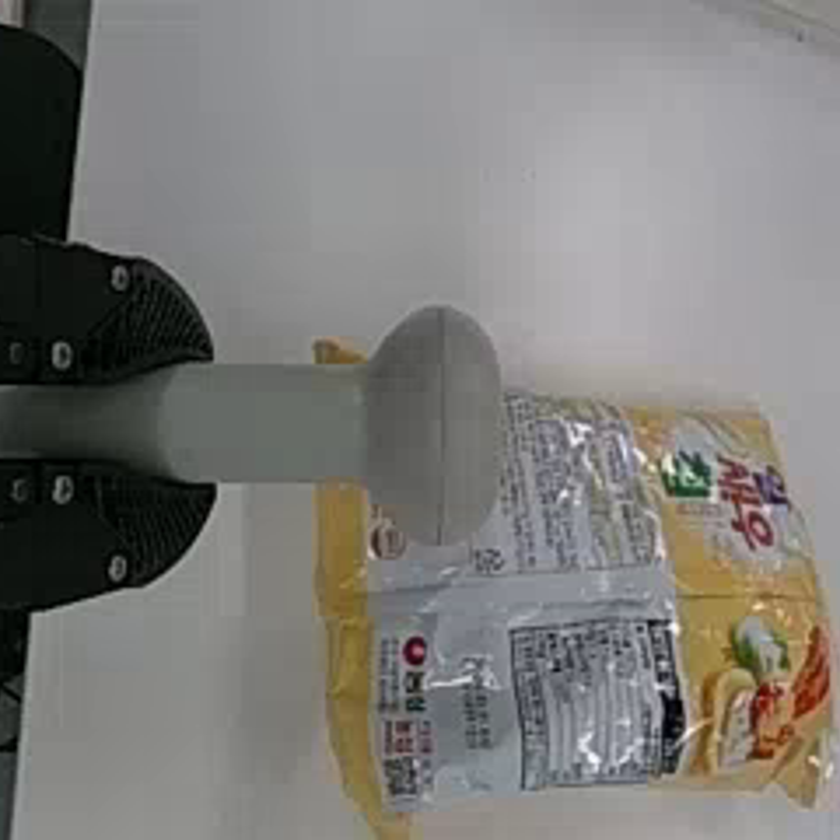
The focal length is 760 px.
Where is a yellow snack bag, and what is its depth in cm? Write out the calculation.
Position in the image: (593, 649)
Edges: (556, 400), (588, 787)
Span in pixels = √((588 − 556)² + (787 − 400)²) = 388 px
Real span ≈ 14.2 cm
Depth = focal length × real span ÷ span in pixels = 760 × 14.2 ÷ 388 = 27.8 cm
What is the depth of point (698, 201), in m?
0.457
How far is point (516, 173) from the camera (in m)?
0.404
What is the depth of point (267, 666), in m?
0.288
